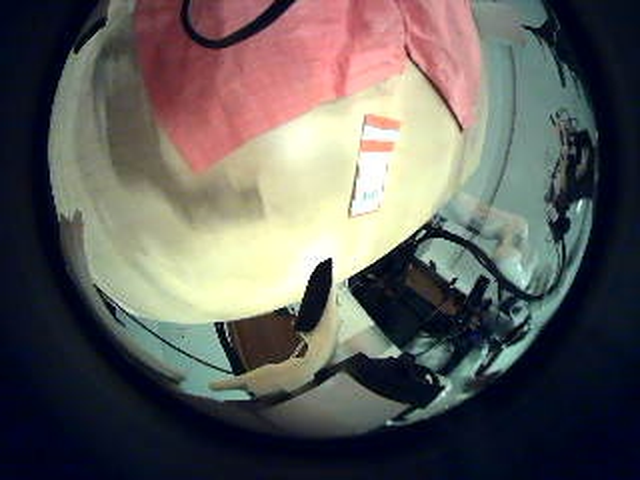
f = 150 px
1. Where along the depth axis is pixel (x=297, y=219), counting from the camera?
4.2in.
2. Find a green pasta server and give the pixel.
No green pasta server in this image.
3. Give the pixel coordinates of the small white label.
(x=375, y=165)
